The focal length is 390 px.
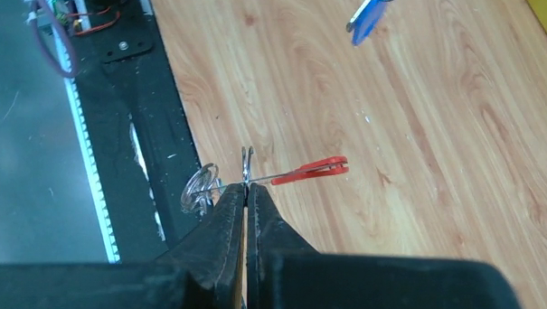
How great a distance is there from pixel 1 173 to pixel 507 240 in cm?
60.3

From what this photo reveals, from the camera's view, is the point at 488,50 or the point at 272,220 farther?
the point at 488,50

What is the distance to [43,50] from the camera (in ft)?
1.52

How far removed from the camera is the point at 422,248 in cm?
46.5

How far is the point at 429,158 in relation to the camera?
486mm

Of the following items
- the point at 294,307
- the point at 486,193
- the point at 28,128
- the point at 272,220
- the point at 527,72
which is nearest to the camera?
the point at 294,307

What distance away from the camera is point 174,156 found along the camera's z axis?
45.7cm

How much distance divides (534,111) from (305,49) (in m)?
0.30

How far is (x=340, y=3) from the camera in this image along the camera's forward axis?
1.700 ft

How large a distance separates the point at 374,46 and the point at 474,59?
130 mm

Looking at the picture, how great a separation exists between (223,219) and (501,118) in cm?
50.1

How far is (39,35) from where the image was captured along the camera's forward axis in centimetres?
47.0

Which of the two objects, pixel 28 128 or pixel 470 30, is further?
pixel 470 30

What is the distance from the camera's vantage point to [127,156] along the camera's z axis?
1.477ft

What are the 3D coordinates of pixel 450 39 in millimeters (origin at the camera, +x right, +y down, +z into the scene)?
(230, -151, 519)

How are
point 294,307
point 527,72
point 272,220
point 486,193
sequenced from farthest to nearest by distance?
point 527,72, point 486,193, point 272,220, point 294,307

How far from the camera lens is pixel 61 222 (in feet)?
1.42

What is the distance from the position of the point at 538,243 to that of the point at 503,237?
4.1 cm

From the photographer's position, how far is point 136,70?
0.47 metres

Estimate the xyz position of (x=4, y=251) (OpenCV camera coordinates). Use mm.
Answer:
(-308, 112, 421)

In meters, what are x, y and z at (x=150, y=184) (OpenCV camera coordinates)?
(-0.145, 0.036, 0.448)

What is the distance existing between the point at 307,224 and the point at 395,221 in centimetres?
10.3

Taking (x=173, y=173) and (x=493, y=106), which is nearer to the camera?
(x=173, y=173)
